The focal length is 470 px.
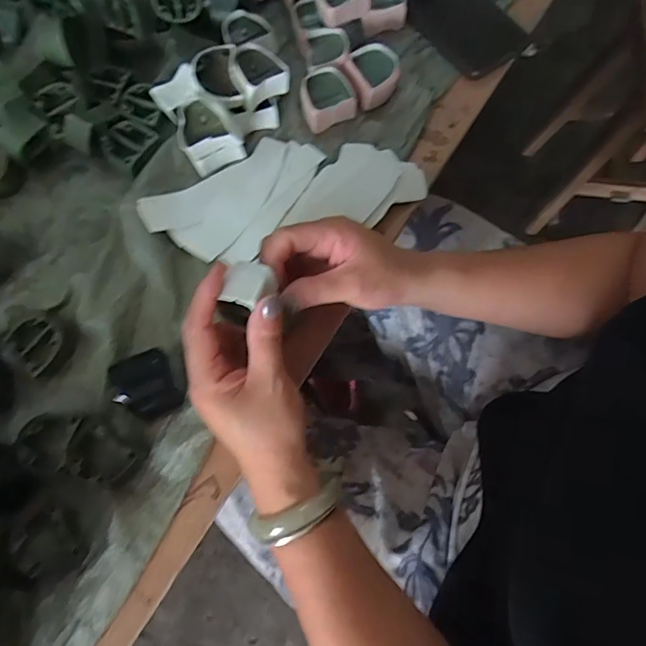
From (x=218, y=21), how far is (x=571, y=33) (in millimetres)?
1276

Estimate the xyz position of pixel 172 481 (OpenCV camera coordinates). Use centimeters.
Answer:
(-11.1, 11.6, 35.5)

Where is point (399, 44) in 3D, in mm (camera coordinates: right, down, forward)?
(82, -298, 494)

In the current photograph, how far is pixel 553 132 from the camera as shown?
1155 millimetres

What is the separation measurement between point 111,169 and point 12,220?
0.334 ft

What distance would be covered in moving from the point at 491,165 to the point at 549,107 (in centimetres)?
55.8

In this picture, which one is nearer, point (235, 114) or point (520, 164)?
point (235, 114)

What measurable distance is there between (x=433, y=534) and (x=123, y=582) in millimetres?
263

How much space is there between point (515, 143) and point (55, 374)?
1.75 metres

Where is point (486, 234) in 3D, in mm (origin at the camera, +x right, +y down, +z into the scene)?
(186, -101, 538)

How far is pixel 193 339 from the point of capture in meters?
0.30

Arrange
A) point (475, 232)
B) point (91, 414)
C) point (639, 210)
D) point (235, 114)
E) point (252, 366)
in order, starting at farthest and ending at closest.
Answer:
point (639, 210)
point (475, 232)
point (235, 114)
point (91, 414)
point (252, 366)

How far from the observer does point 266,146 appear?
44.0 centimetres

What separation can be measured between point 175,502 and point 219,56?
36.3 centimetres

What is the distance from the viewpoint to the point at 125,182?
437 mm

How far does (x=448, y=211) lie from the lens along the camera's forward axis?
546mm

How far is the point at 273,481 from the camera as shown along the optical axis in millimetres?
314

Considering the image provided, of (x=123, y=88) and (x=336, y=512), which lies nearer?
(x=336, y=512)

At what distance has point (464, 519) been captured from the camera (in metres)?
0.43

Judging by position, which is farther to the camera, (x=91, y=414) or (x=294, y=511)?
(x=91, y=414)

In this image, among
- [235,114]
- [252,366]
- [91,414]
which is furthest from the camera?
[235,114]

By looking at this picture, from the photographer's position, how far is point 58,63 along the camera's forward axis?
0.43m

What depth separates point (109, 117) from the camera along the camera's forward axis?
1.392 ft
